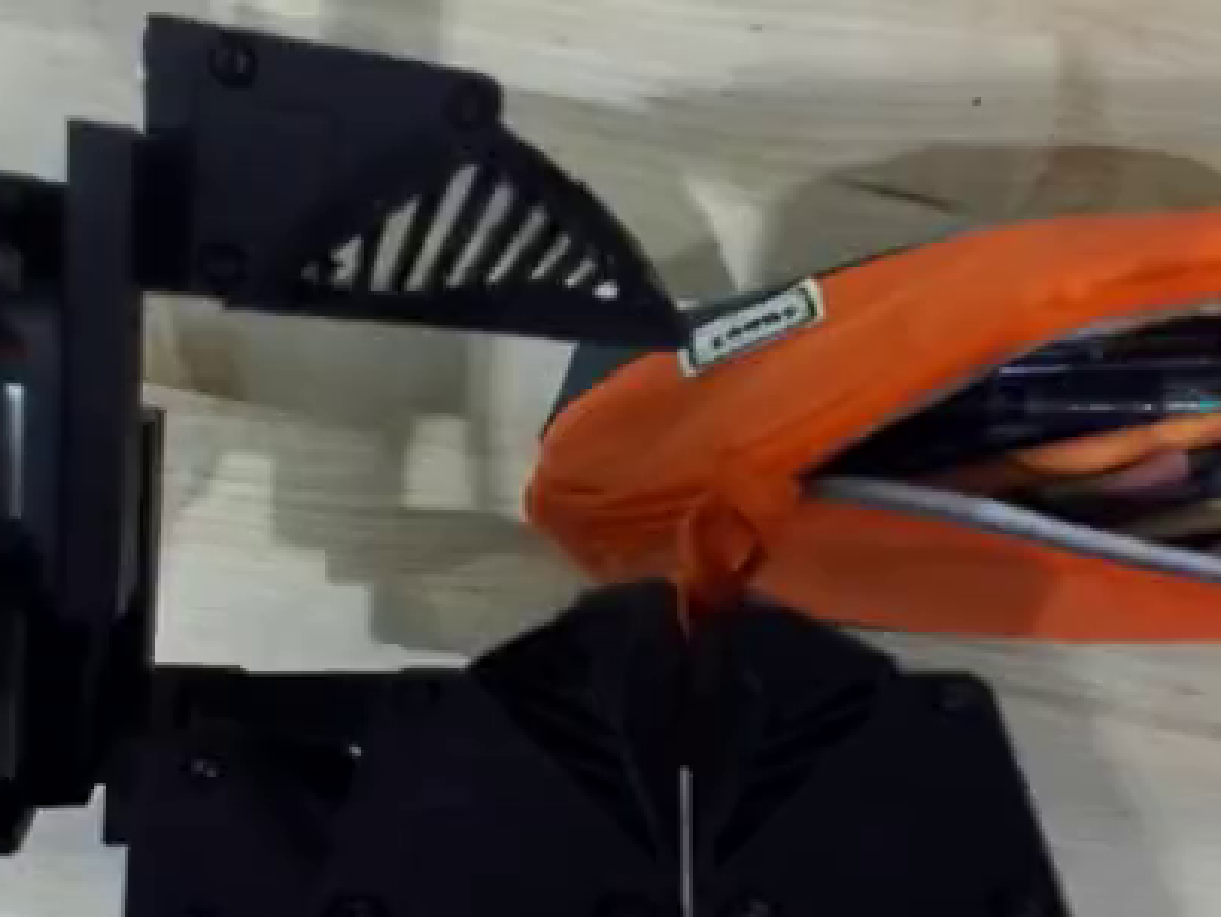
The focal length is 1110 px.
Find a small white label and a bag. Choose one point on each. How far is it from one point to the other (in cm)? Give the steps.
Small white label: pixel (730, 335), depth ≈ 23.5 cm
Bag: pixel (697, 484), depth ≈ 22.1 cm
Difference in the image plane ≈ 3.3 cm
Depth difference = 23.5 − 22.1 = 1.4 cm
Distance = √(difference in the image plane² + depth difference²) = √(3.3² + 1.4²) = 3.6 cm
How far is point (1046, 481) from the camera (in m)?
0.27
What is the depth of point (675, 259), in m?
0.31
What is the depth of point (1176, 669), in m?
0.33
